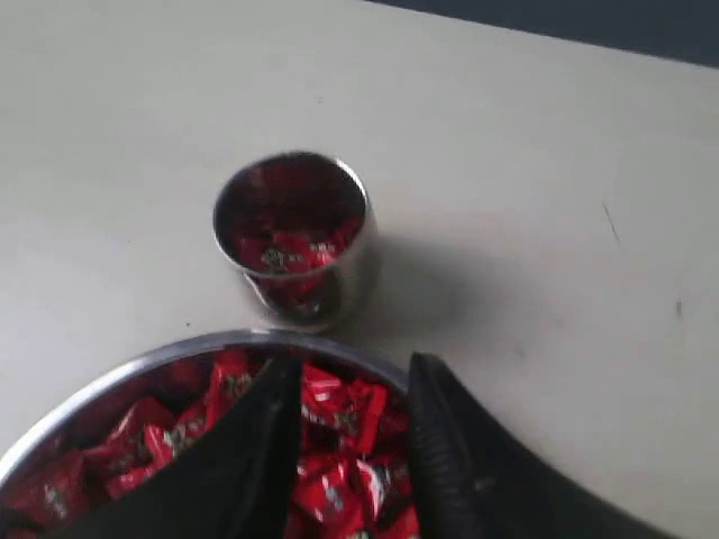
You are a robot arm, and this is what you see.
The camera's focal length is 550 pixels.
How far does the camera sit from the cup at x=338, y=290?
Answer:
Estimated at 24.0 centimetres.
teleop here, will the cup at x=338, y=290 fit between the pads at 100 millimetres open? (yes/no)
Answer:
Yes
